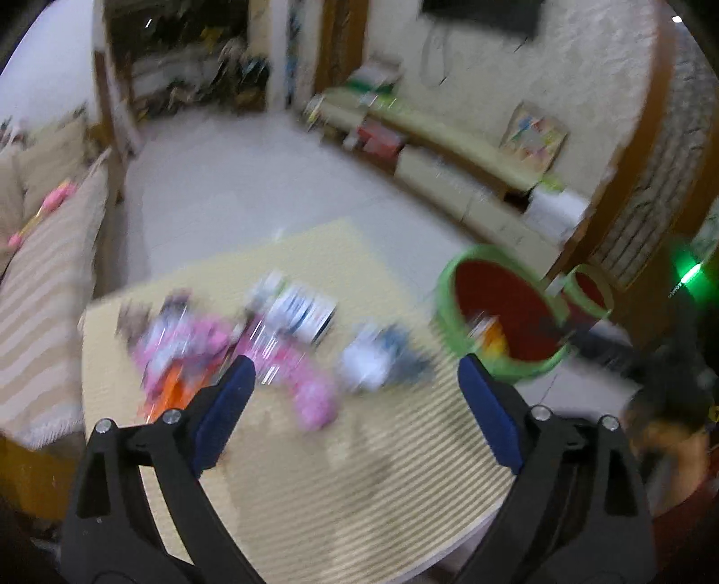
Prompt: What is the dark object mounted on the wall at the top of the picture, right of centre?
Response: It appears to be a flat screen, such as a television.

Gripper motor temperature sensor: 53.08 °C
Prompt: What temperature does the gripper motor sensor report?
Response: 53.08 °C

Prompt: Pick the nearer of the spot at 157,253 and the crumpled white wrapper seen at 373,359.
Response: The crumpled white wrapper seen at 373,359.

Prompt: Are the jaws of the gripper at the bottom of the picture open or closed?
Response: The jaws of the gripper are open.

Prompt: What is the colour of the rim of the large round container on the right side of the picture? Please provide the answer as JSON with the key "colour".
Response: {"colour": "green"}

